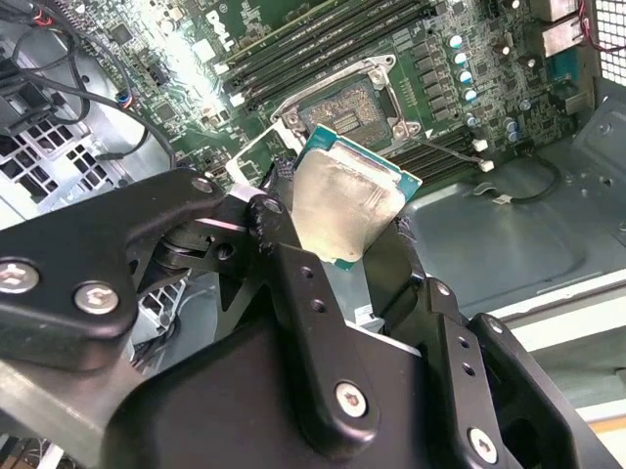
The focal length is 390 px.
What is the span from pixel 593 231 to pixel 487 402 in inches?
8.24

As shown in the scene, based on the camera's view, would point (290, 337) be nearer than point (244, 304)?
Yes

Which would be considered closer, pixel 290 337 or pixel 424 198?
pixel 290 337

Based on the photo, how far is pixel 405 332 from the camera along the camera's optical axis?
11.0 cm

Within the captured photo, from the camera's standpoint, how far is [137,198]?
0.086m

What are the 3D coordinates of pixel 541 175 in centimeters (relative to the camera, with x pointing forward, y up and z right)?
(29.2, 4.4, 17.5)

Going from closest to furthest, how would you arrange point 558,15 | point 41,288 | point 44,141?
point 41,288 < point 558,15 < point 44,141

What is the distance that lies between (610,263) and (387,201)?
149 mm

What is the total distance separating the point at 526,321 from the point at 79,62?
0.355 meters

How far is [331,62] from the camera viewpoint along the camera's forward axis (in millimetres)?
277

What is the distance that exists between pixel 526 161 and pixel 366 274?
0.233m

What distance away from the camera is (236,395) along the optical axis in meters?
0.061

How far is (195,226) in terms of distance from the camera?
0.099 metres

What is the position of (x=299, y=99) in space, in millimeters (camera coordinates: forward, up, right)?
(293, 101, -9)

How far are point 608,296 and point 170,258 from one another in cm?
22.4

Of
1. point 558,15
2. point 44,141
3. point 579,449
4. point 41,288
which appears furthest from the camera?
point 44,141

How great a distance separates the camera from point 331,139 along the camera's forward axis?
0.135m

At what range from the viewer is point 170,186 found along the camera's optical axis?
96 millimetres

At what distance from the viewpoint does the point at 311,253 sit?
0.095m

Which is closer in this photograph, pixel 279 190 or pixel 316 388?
pixel 316 388

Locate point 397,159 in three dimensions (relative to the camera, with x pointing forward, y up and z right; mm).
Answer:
(320, 60, 71)

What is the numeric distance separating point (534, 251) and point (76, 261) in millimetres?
256

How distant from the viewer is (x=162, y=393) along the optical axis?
0.182 ft
